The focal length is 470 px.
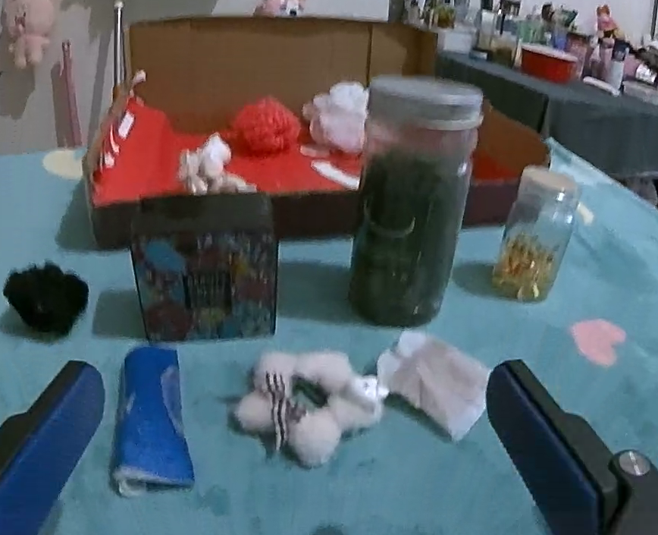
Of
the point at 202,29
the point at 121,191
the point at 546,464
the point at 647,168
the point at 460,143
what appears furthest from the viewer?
the point at 647,168

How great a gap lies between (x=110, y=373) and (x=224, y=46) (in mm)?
390

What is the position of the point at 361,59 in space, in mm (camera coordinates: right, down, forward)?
(41, -241, 505)

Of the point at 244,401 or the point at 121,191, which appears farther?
the point at 121,191

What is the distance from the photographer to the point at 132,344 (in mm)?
217

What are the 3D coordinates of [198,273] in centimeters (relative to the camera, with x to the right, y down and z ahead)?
(-5.8, 0.3, 20.5)

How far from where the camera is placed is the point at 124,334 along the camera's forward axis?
0.22 metres

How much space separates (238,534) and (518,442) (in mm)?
103

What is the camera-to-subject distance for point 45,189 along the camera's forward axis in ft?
1.19

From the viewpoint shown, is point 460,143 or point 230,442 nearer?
point 230,442

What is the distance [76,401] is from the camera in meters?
0.09

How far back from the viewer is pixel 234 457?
171 mm

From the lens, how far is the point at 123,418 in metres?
0.16

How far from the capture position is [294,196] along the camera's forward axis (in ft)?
0.96

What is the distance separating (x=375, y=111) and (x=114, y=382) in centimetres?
17.3

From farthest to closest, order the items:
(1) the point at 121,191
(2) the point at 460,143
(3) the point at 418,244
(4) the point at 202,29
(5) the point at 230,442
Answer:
1. (4) the point at 202,29
2. (1) the point at 121,191
3. (3) the point at 418,244
4. (2) the point at 460,143
5. (5) the point at 230,442

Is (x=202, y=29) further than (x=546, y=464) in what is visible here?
Yes

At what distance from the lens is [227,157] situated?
0.41 metres

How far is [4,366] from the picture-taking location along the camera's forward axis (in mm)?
187

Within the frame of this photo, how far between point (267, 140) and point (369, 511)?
0.35m

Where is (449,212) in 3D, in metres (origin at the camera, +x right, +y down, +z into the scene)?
(0.058, -0.026, 0.218)

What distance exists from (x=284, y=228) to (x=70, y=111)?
1166 mm

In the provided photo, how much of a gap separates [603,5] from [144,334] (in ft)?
6.46
